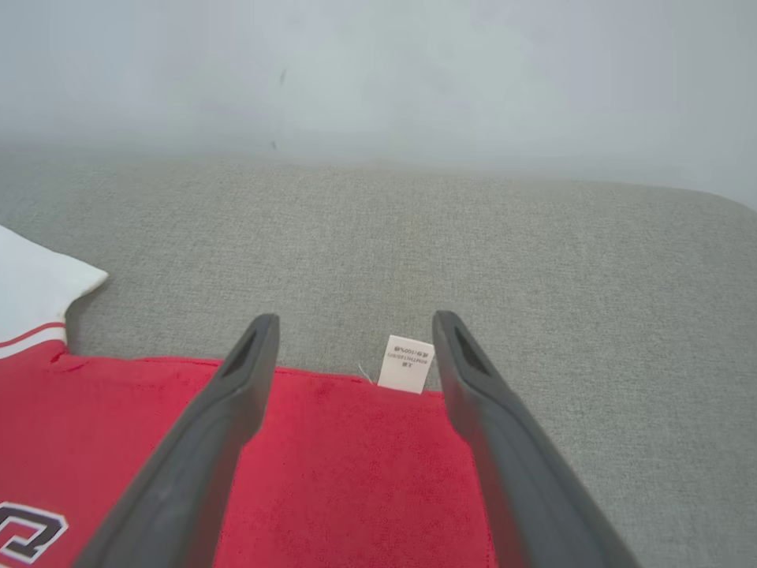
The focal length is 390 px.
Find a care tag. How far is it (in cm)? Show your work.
Pixel: (406, 364)
Edges: (382, 359), (428, 370)
Size in pixels = sqrt((428 - 382)**2 + (370 - 359)**2) = 47 px
Physical size ~ 2.8 cm
Depth = focal length * physical size / size in pixels = 390 * 2.8 / 47 = 23.2 cm
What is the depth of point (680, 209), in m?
0.326
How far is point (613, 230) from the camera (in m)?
0.302
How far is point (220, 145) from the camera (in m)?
0.502
